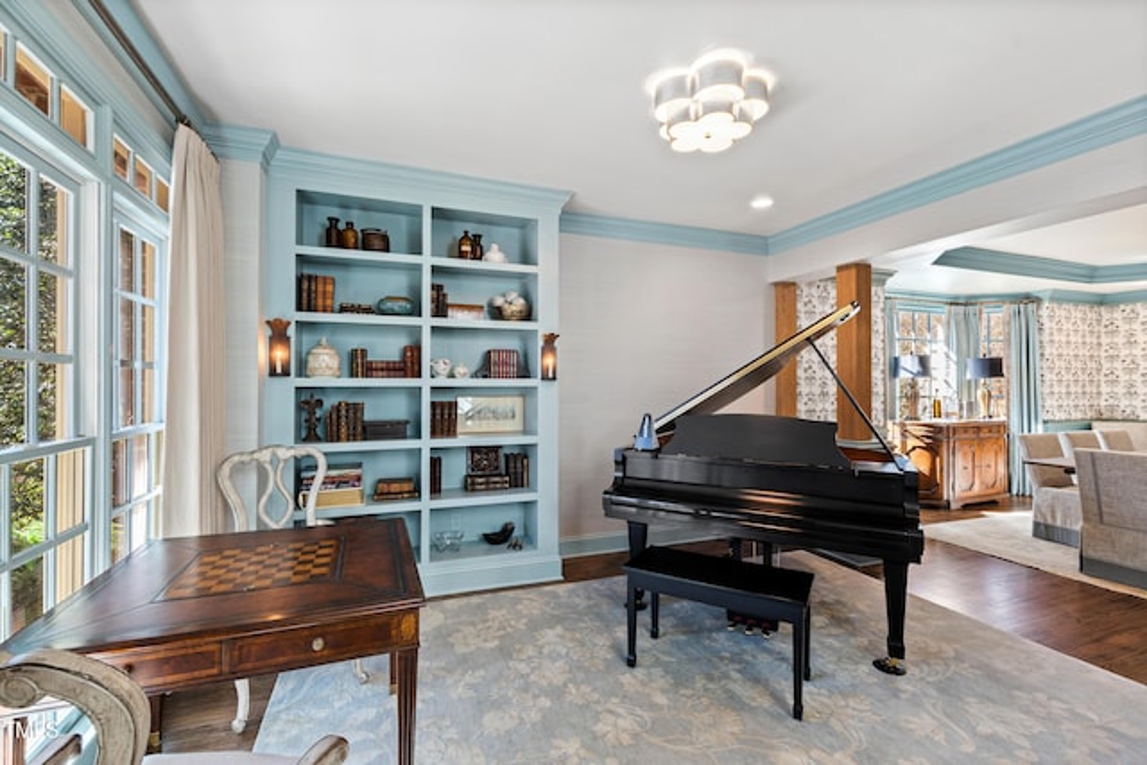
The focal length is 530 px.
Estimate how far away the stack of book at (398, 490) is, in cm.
350.6
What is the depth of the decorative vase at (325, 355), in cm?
331.1
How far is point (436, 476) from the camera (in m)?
3.621
